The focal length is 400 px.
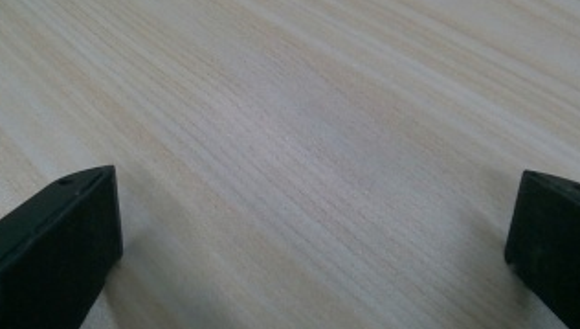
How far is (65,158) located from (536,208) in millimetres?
112

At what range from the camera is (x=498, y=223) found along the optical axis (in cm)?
10.3

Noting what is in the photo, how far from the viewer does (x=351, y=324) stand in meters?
0.092

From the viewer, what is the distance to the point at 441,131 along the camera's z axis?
0.374 feet

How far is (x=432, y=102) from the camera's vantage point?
0.118 metres

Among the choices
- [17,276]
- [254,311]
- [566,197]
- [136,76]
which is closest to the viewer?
[17,276]

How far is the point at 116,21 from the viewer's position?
12.7cm

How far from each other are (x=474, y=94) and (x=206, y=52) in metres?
0.082

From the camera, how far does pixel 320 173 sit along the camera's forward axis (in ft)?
0.351

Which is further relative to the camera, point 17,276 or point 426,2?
point 426,2

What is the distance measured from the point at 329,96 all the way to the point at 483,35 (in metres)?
0.057

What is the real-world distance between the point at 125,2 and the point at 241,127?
2.49 inches

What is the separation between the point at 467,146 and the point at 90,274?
0.319ft

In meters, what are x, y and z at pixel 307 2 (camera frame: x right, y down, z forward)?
(0.006, -0.055, 0.133)

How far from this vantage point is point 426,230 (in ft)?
0.333

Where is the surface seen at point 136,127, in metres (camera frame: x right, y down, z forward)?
(-0.043, -0.010, 0.111)

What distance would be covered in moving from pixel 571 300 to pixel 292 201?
5.9 cm

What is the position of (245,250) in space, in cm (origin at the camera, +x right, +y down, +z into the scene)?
(-1.1, 2.1, 9.8)

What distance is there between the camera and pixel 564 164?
0.363 ft

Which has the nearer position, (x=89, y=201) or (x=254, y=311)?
(x=89, y=201)

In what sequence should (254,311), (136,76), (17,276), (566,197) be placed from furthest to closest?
1. (136,76)
2. (254,311)
3. (566,197)
4. (17,276)

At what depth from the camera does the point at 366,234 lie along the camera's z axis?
10.1 centimetres

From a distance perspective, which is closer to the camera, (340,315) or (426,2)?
(340,315)
